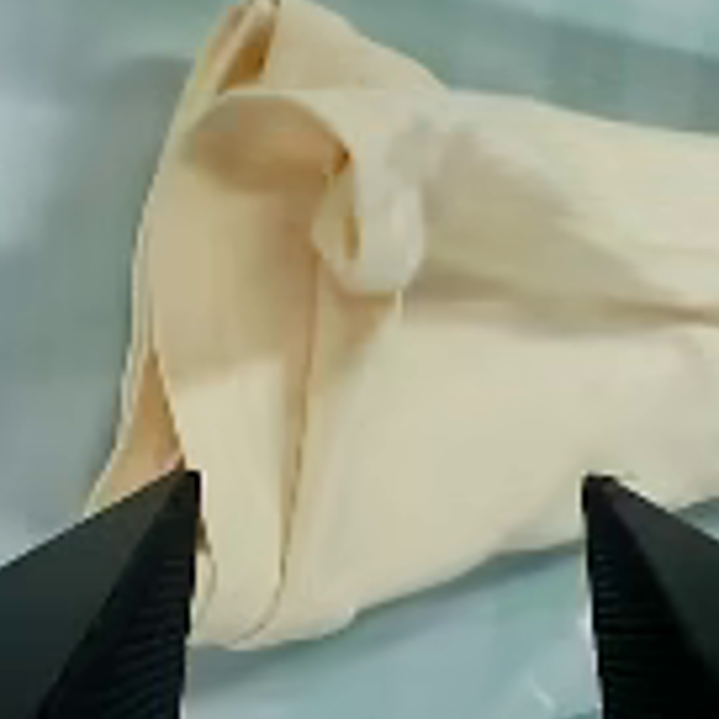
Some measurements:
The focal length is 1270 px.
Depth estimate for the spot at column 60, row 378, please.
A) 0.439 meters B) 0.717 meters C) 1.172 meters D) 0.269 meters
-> D
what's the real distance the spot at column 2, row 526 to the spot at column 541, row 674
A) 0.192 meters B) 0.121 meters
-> A
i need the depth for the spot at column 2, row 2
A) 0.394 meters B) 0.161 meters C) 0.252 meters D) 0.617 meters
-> C
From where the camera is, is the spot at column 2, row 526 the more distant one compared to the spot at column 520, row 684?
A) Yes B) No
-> B
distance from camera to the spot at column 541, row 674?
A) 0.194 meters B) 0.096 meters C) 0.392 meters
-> C
